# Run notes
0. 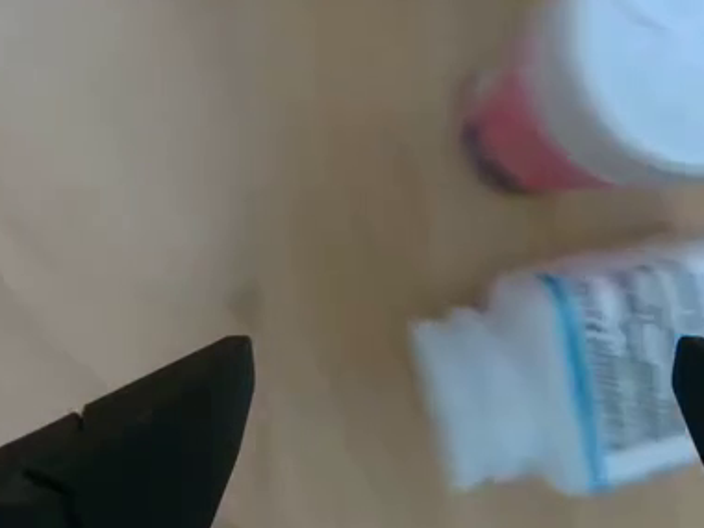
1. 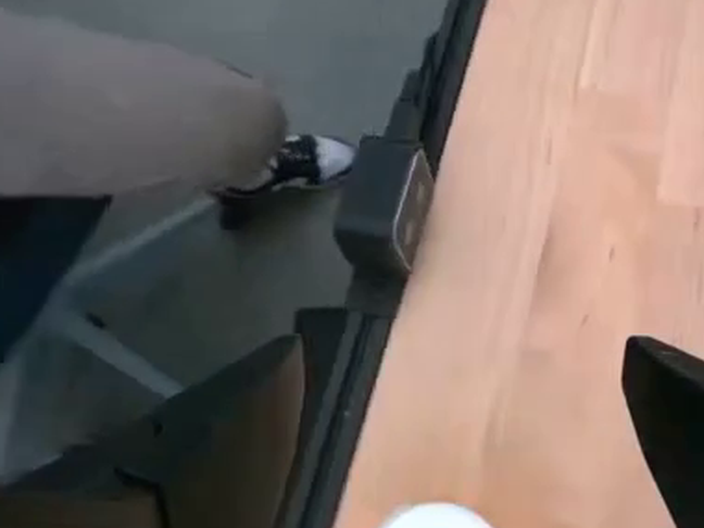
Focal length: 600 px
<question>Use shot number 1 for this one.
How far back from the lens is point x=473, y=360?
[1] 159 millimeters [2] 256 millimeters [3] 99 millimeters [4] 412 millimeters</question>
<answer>[2] 256 millimeters</answer>
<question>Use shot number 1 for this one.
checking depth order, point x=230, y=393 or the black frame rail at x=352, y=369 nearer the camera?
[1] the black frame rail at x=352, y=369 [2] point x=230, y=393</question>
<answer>[2] point x=230, y=393</answer>
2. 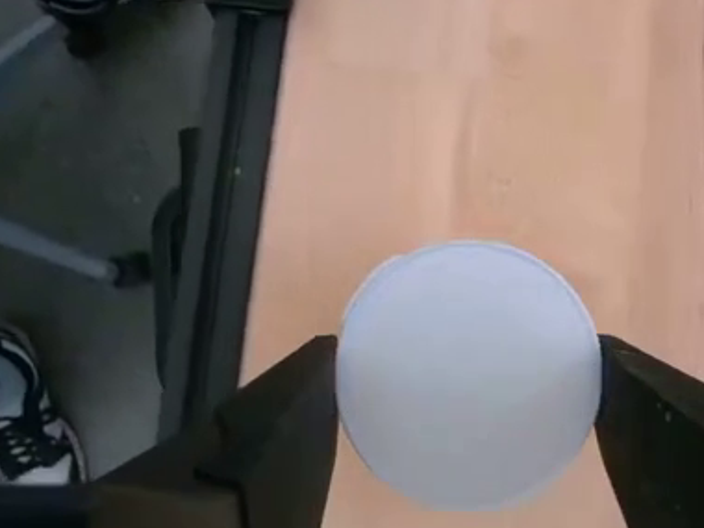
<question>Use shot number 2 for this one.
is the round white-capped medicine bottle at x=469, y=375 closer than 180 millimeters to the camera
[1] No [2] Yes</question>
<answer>[2] Yes</answer>
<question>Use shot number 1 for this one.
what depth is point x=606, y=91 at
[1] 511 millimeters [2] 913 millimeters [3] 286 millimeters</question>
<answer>[3] 286 millimeters</answer>
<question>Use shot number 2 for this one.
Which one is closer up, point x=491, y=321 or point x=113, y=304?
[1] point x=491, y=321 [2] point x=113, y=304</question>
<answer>[1] point x=491, y=321</answer>
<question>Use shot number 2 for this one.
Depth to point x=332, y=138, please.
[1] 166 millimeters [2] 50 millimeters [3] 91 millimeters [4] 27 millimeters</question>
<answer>[1] 166 millimeters</answer>
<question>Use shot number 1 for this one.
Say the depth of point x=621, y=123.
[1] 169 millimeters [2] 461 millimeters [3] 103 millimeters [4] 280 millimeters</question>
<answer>[4] 280 millimeters</answer>
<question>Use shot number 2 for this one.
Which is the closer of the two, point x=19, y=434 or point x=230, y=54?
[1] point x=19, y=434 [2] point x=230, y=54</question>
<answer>[2] point x=230, y=54</answer>
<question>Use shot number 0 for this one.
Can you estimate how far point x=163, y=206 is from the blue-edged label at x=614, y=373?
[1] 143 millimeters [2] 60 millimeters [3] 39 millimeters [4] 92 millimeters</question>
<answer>[1] 143 millimeters</answer>
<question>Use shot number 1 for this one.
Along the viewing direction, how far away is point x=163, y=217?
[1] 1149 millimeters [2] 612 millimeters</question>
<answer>[1] 1149 millimeters</answer>
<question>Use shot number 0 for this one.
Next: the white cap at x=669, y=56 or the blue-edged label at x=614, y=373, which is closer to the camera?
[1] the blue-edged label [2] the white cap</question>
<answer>[2] the white cap</answer>
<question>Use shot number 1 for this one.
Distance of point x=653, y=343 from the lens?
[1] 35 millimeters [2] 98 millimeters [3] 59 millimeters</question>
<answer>[2] 98 millimeters</answer>
